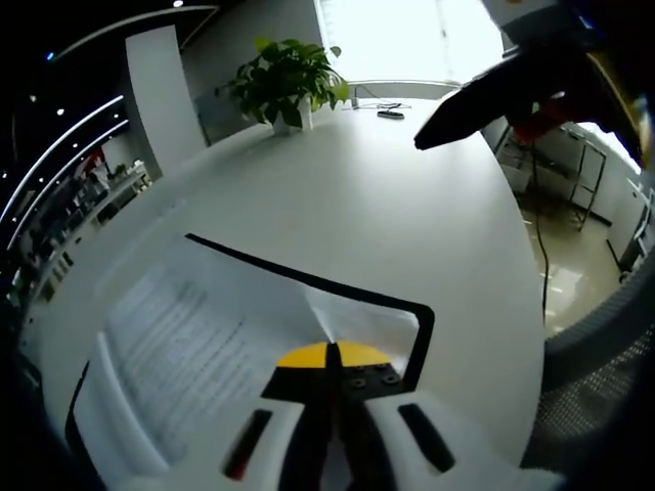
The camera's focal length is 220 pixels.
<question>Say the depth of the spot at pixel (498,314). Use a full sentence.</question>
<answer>Seen from the camera, the spot at pixel (498,314) lies at a depth of 0.115 m.</answer>
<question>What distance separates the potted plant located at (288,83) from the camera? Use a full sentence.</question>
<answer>The camera depth at the potted plant located at (288,83) is 0.444 m.</answer>
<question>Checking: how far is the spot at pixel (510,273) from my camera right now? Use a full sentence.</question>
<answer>The estimated depth of the spot at pixel (510,273) from the camera is 0.136 m.</answer>
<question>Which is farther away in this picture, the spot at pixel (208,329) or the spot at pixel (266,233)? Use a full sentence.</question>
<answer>Measured from the camera, the farther of the spot at pixel (208,329) and the spot at pixel (266,233) is the spot at pixel (266,233).</answer>
